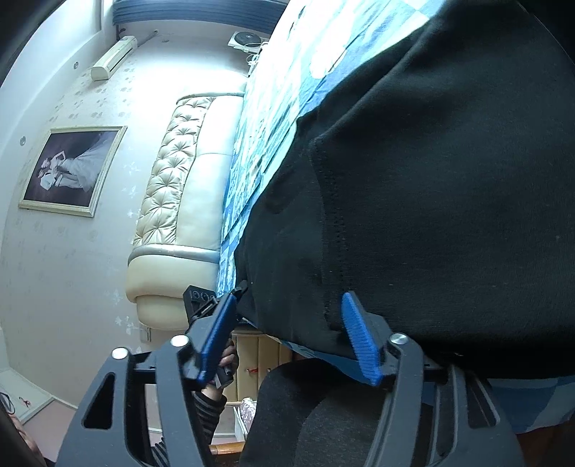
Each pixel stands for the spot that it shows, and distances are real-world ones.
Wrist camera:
The vector from the spot at column 466, row 226 to the spot at column 188, row 80 has a length of 237 cm.
As far as I can tell, the spot at column 153, row 233 is 101 cm from the camera.
In camera coordinates, the spot at column 168, row 315 has a depth of 97 cm.
Depth-wise, of the spot at column 163, row 381 and the spot at column 219, row 193, the nearer is the spot at column 163, row 381.
Comparing the spot at column 144, row 129 with the spot at column 466, row 226, the object at greater depth is the spot at column 144, row 129.
The distance of the spot at column 168, row 315 from the spot at column 153, row 233 is about 43 cm.
From where the picture was taken, the spot at column 188, row 80 is about 153 cm away.
